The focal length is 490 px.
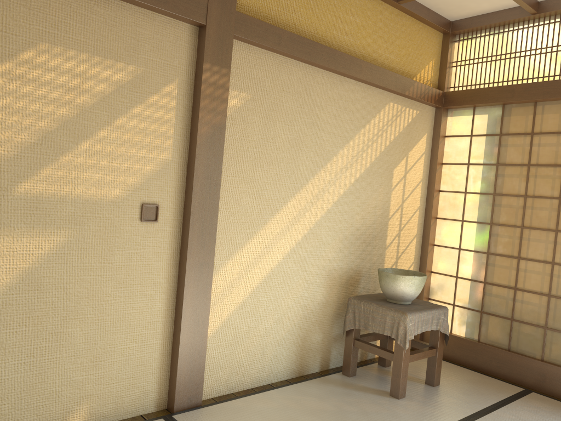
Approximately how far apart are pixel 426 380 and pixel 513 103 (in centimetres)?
232

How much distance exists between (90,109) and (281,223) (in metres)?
1.44

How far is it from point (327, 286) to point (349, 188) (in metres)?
0.77

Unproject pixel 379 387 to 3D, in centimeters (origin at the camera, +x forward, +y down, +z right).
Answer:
(347, 126, 71)

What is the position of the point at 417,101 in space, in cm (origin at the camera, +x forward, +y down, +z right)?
(422, -95, 119)

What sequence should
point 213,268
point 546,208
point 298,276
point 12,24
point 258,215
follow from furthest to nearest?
point 546,208
point 298,276
point 258,215
point 213,268
point 12,24

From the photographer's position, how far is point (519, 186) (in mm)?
3928

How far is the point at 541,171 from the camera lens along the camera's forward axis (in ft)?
12.5

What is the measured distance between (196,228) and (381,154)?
185 centimetres

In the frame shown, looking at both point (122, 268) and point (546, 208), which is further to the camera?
point (546, 208)

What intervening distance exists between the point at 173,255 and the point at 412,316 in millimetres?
1645

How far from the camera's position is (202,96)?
108 inches

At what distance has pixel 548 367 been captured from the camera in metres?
3.66

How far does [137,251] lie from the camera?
2.66 meters

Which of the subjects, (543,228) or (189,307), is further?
(543,228)

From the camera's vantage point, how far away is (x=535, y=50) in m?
3.88

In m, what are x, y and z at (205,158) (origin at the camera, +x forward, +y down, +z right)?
(2.80, -0.30, -0.43)

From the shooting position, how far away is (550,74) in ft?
12.4

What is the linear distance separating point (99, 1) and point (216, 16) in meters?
0.64

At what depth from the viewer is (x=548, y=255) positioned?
3744 millimetres

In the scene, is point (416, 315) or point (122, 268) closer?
point (122, 268)

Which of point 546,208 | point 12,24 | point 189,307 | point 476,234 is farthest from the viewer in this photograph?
point 476,234

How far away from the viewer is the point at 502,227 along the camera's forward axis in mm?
4016
